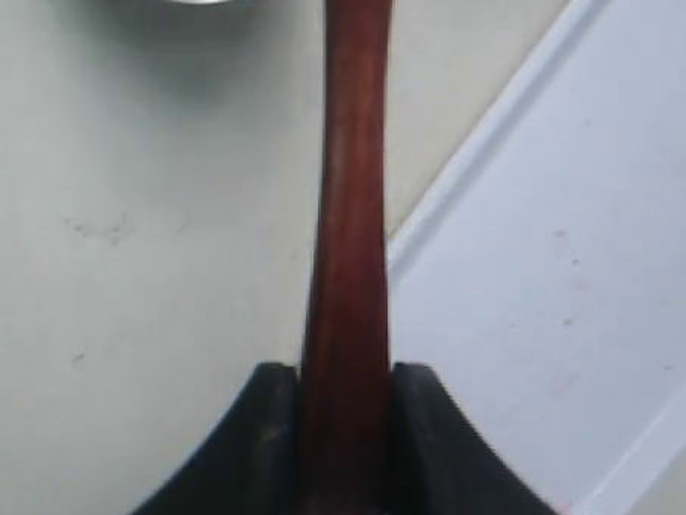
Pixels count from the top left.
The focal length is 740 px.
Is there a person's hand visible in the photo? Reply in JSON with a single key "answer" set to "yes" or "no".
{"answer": "no"}
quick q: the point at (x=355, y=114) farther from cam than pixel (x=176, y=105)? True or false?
False
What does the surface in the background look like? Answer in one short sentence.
It is a pale, off-white surface with a flat white piece, marked with small reddish specks, lying on the right.
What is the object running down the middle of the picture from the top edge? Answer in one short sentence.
It is a long, smooth, dark reddish-brown stick or handle.
